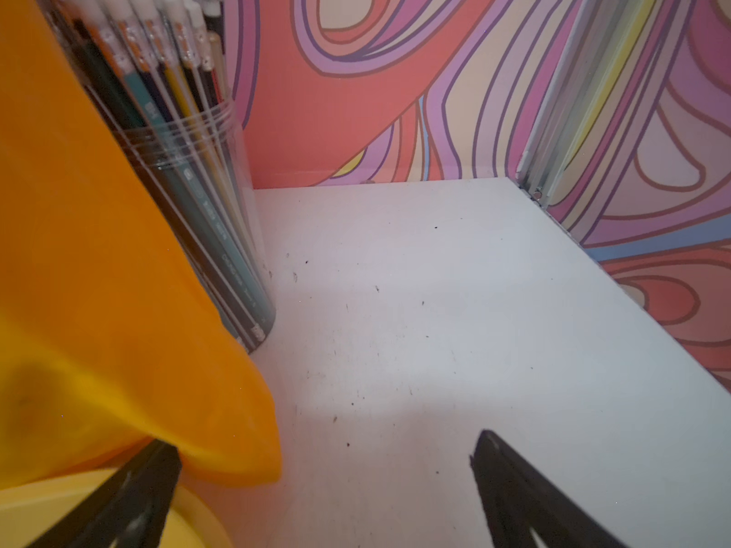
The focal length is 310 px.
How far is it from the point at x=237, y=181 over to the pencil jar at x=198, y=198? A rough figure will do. Around 3 cm
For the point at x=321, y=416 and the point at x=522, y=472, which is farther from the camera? The point at x=321, y=416
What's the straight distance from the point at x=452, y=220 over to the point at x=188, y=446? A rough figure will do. Around 32 cm
